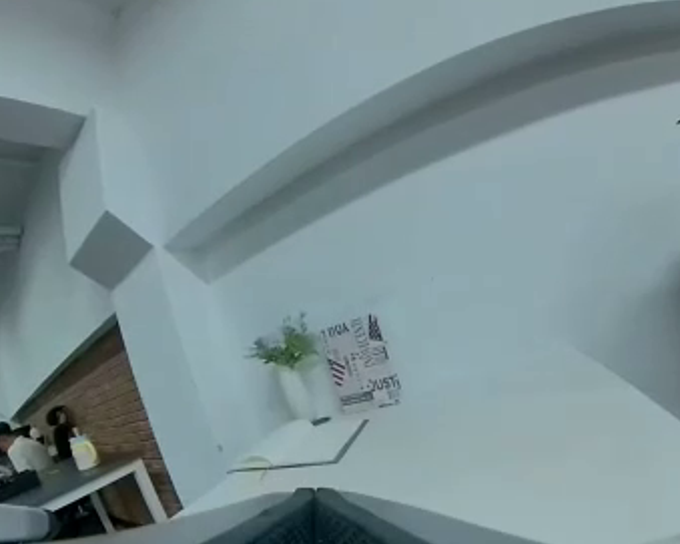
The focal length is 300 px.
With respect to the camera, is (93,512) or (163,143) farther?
(93,512)

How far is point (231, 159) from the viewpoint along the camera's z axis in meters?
0.871

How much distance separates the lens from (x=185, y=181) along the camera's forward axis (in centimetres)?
95.1

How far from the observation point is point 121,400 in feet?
4.774

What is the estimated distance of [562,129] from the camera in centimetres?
68.1

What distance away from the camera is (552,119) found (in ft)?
2.270

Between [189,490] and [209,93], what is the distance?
146.9cm

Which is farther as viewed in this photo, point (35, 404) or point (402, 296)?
point (35, 404)

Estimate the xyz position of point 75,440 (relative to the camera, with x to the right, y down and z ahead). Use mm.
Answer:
(-1288, 754, 998)

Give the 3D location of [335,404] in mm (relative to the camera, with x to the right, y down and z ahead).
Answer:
(-8, 399, 858)

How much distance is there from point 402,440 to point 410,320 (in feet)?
1.179

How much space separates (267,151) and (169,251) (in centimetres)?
52.0

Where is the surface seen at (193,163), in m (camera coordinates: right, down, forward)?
(-0.469, -0.373, 0.939)

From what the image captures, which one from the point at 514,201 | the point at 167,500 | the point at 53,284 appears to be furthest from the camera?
the point at 53,284

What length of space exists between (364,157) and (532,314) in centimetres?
61.5

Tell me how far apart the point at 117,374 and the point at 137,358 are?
70.9cm

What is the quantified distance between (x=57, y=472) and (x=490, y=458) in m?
2.155

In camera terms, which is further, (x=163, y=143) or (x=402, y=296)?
(x=163, y=143)

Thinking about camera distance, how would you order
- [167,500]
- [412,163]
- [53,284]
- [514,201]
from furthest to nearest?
[53,284], [167,500], [412,163], [514,201]

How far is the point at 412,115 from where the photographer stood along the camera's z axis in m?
0.831

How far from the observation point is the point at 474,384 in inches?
27.37

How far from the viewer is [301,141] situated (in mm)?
789

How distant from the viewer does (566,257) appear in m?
0.668
